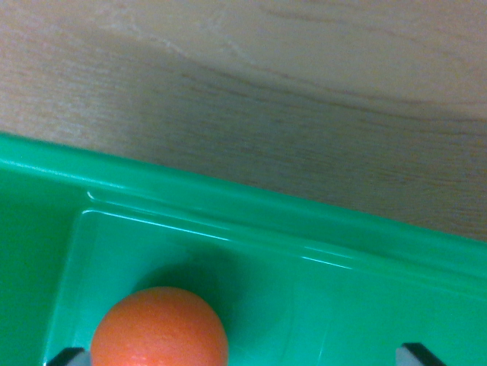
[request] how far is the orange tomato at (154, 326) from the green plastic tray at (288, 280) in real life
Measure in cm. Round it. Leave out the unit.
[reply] 10
